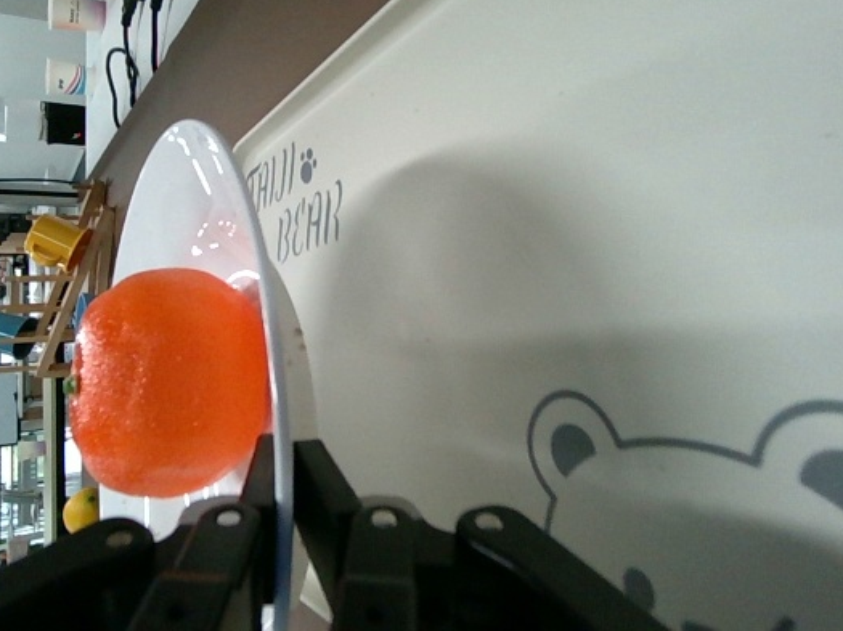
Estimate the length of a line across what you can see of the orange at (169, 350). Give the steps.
Physical size ≈ 6.9 cm
Opposite edges: (169, 268), (169, 495)
Size in the image = 495 - 268 = 227 px
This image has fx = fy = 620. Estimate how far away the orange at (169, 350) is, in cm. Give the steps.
Distance from the camera = focal length * physical size / size in the image = 620 * 6.9 / 227 = 18.8 cm
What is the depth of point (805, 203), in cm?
12.6
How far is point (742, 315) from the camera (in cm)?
13.7
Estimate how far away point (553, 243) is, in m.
0.185
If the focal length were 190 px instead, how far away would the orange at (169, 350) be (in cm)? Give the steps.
Distance from the camera = focal length * physical size / size in the image = 190 * 6.9 / 227 = 5.8 cm
